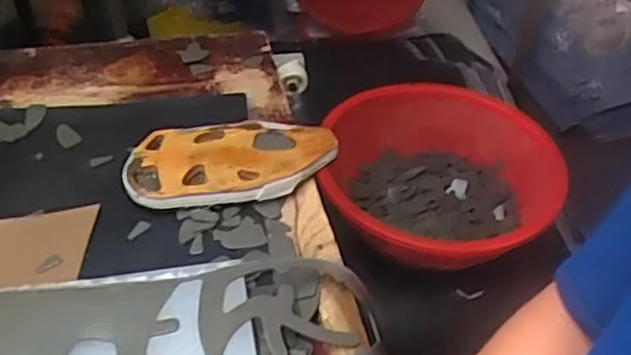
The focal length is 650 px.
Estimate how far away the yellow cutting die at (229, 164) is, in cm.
68.8
